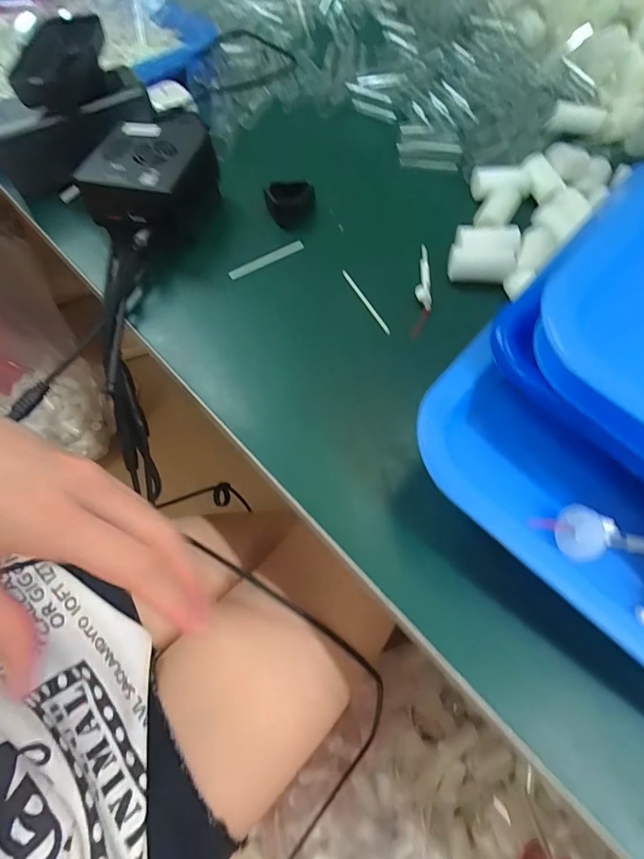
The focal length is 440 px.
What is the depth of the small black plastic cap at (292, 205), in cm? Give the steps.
Opposite edges: (265, 202), (315, 202)
Physical size ≈ 3.9 cm
Size in pixels = 315 - 265 = 50 px
Distance from the camera = focal length · physical size / size in pixels = 440 · 3.9 / 50 = 34.3 cm
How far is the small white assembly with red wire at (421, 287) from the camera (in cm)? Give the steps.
Opposite edges: (422, 244), (415, 338)
Physical size ≈ 6.5 cm
Size in pixels = √((422 - 415)² + (338 - 244)²) = 94 px
Distance from the camera = focal length · physical size / size in pixels = 440 · 6.5 / 94 = 30.4 cm
